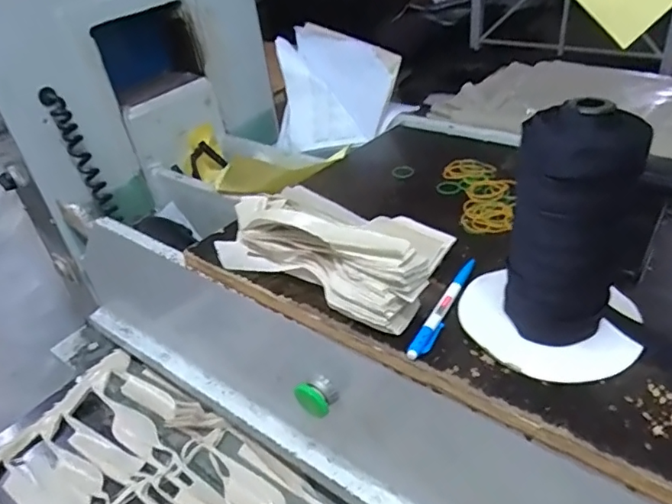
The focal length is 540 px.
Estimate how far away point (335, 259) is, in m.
0.479
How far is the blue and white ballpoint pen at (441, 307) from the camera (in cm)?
45.3
